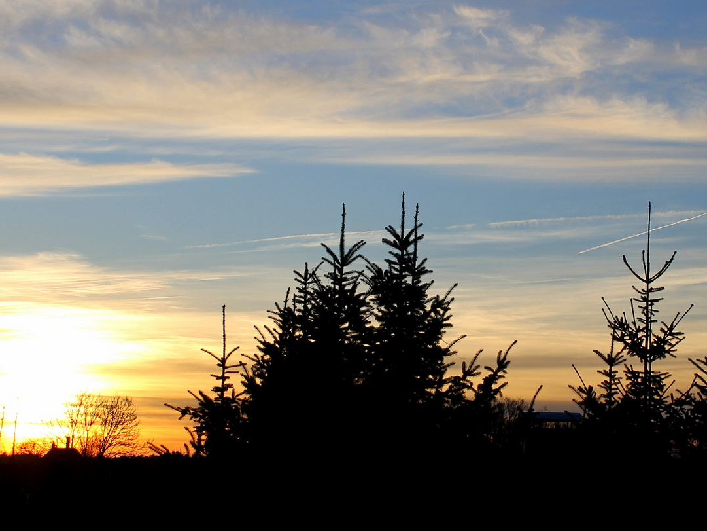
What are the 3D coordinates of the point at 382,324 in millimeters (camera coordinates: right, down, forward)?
(545, 1090, 15067)

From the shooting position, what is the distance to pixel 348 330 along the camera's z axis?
15040 millimetres

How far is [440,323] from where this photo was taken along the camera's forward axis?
14.7m

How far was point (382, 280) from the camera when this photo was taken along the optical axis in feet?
50.5

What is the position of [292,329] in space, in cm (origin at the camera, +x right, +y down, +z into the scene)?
(-112, 118, 1532)

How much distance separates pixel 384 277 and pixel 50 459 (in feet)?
72.7

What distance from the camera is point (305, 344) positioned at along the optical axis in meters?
13.7

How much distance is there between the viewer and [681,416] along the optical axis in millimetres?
15200

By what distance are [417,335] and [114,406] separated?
65.2 metres

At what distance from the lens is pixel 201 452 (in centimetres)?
1289

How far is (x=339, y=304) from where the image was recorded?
1508 cm

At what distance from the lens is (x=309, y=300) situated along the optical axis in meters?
16.9

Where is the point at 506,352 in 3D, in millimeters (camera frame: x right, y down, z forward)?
(2240, 1277, 11812)

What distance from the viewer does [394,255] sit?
15.5 meters
